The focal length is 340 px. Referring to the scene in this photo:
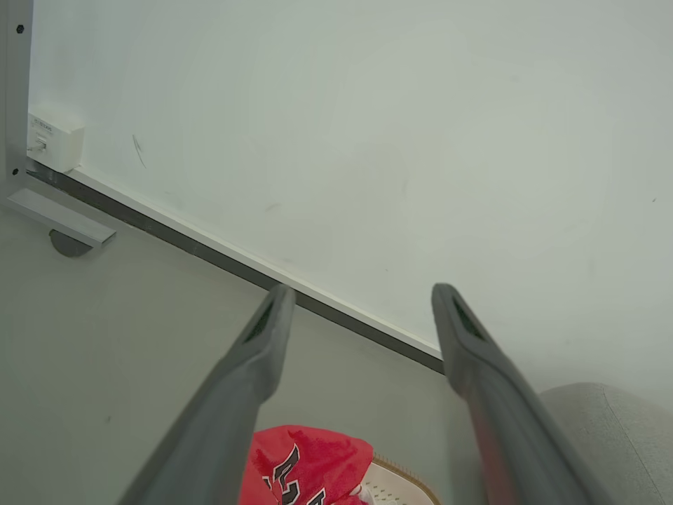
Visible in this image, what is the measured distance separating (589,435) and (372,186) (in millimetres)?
548

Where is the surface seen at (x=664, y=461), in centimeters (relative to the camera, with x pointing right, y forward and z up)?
(46.5, 42.3, -29.6)

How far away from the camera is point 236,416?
2.77 inches

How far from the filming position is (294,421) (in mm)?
594

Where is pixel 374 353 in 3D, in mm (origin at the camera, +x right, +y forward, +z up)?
(94, 816, -244)

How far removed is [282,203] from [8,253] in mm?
465

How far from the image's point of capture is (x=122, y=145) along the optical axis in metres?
0.67

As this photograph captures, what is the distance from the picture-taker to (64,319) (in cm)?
54.1

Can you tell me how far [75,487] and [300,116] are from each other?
611 mm

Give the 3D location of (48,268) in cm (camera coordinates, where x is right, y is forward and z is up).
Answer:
(-49.1, 59.3, -2.7)

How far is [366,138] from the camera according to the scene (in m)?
0.61

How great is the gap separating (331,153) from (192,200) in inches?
12.05

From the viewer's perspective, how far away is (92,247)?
66.4cm

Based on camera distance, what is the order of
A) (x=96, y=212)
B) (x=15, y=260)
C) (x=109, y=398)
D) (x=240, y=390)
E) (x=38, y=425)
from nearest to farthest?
(x=240, y=390)
(x=38, y=425)
(x=109, y=398)
(x=15, y=260)
(x=96, y=212)

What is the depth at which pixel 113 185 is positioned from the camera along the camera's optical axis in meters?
0.71

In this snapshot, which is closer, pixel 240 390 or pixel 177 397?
pixel 240 390

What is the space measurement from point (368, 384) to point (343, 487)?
330 mm

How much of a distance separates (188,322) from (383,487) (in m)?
0.43

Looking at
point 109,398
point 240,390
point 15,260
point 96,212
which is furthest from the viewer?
point 96,212

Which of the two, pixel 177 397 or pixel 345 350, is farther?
pixel 345 350

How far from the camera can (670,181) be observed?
565 mm

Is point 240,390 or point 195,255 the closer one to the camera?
point 240,390

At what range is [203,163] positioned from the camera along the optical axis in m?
0.67
